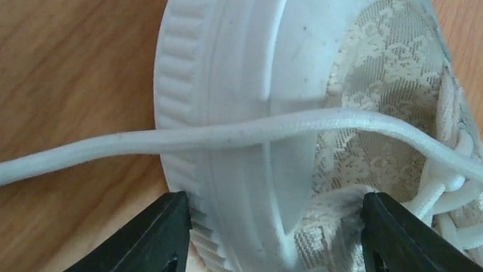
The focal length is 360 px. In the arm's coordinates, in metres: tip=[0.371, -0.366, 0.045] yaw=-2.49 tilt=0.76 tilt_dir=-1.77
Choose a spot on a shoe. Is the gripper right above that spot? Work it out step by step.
Shoe: at (298, 13)
Spot straight below the gripper: (276, 215)
Gap right in the image ≈ -0.009 m (measured parallel to the ground, though from here the point appears right of the landing spot)
Gap up in the image ≈ 0.049 m
Image right, in the arm's axes = (cos(yaw), sin(yaw)) = (cos(-2.49), sin(-2.49)) = (-0.795, -0.606)
Image up, in the arm's axes = (-sin(yaw), cos(yaw)) = (0.606, -0.795)
Move = gap right × image right + gap up × image up = -0.009 × (-0.795, -0.606) + 0.049 × (0.606, -0.795) = (0.037, -0.034) m
New position = tip + move = (0.371, -0.366) + (0.037, -0.034) = (0.408, -0.400) m
Length of the move = √(0.037² + (-0.034)²) = 0.050 m
Lined up (within 0.02 m)? 0.050 ≥ 0.02, so no
